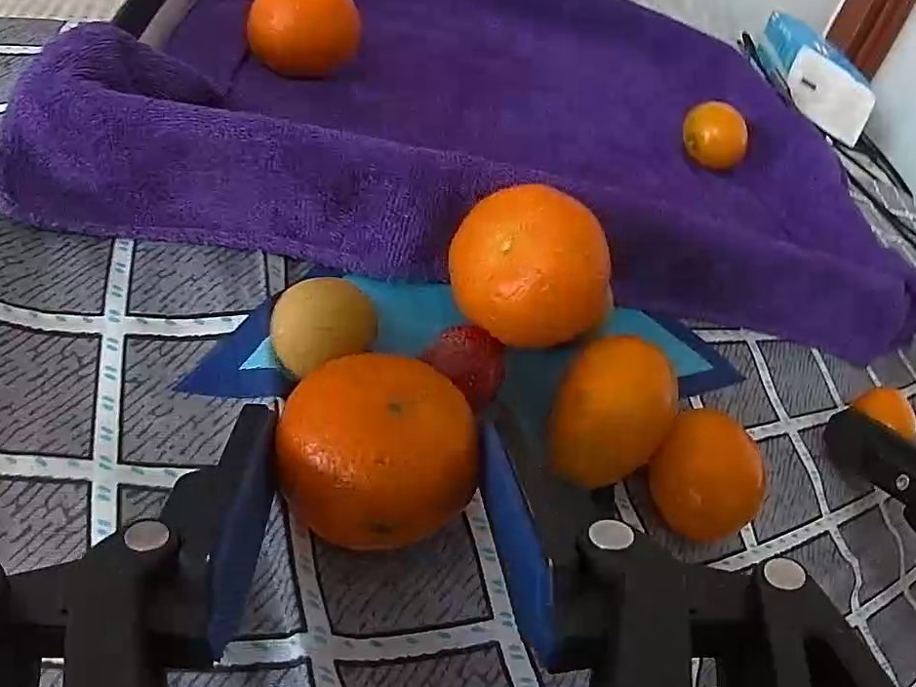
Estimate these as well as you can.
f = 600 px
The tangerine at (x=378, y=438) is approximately 3.7 cm in width.
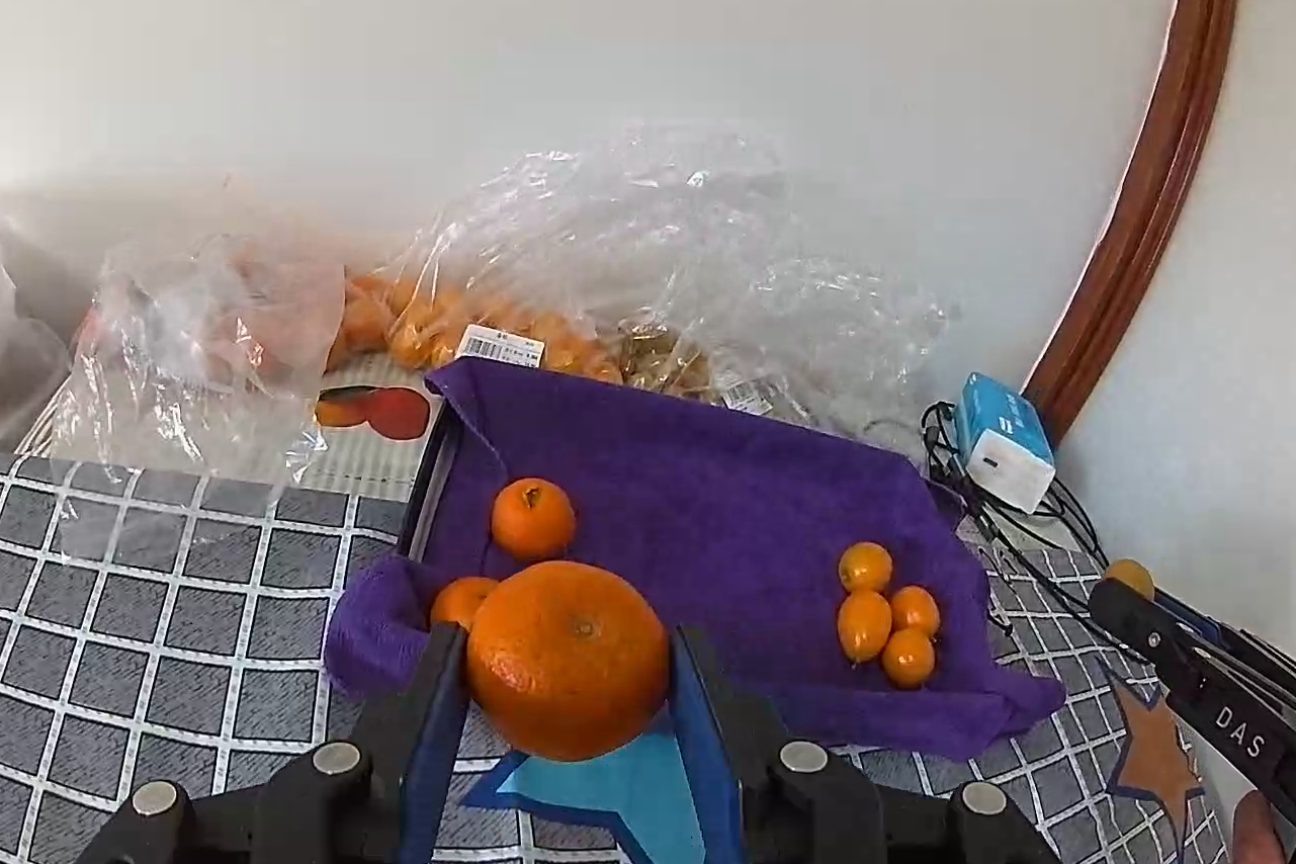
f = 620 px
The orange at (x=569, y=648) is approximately 3.6 cm in width.
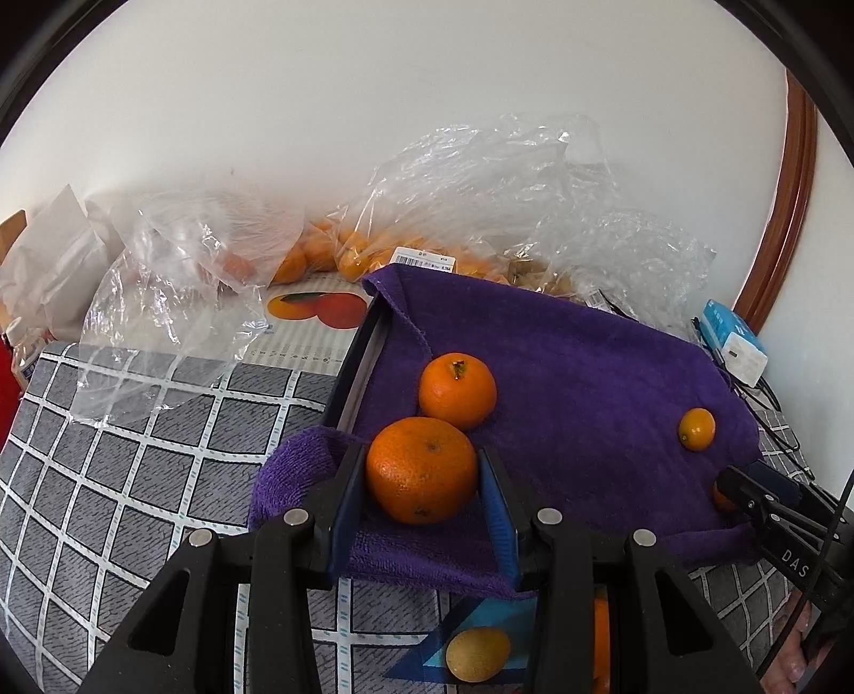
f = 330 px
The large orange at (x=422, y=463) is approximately 3.7 cm in width.
